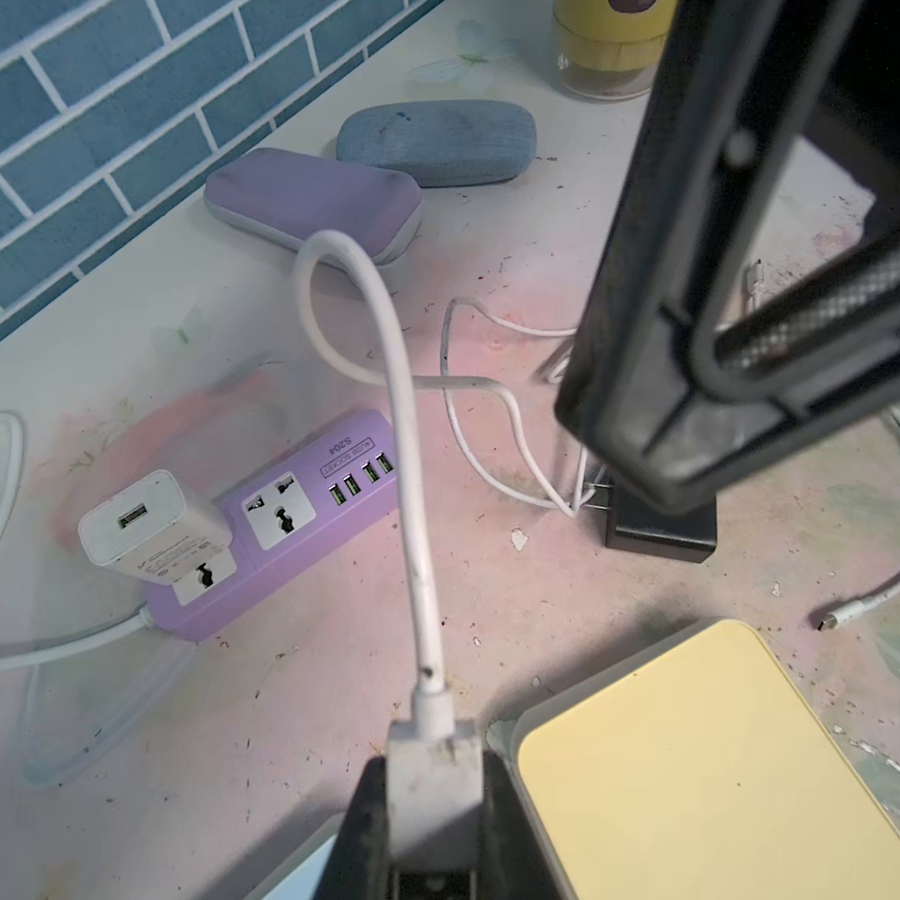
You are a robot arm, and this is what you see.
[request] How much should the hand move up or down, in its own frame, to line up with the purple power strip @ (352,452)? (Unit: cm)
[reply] 4.5 down
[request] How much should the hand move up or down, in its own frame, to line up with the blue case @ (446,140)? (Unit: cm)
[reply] 11.0 up
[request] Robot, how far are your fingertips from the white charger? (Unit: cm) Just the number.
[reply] 18.6
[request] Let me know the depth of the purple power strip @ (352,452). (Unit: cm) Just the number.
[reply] 30.3
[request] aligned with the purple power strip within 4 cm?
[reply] No
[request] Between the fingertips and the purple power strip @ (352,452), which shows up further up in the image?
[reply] The purple power strip @ (352,452)
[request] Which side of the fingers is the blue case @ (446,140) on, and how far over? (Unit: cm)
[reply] 1.1 right
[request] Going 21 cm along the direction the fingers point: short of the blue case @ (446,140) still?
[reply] Yes
